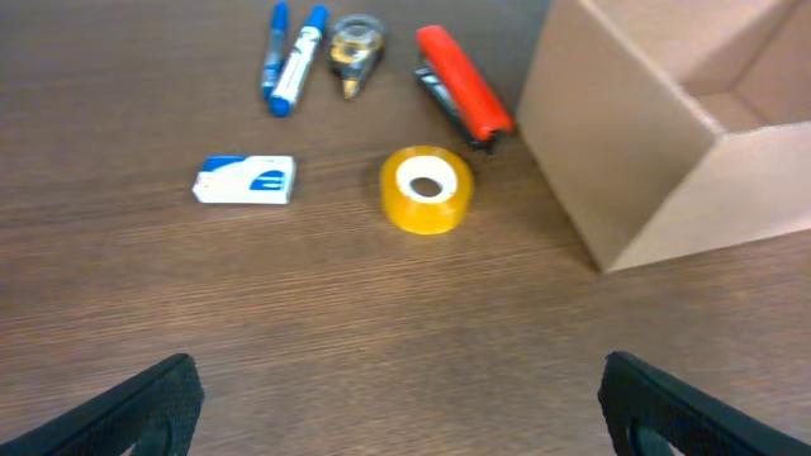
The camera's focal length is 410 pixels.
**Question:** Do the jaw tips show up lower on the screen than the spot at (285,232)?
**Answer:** Yes.

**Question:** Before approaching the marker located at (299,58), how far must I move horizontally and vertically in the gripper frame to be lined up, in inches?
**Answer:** Left by 3in / up by 2in.

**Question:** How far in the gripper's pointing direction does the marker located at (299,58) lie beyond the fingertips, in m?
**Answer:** 0.27m.

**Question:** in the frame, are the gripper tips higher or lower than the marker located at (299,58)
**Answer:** Lower.

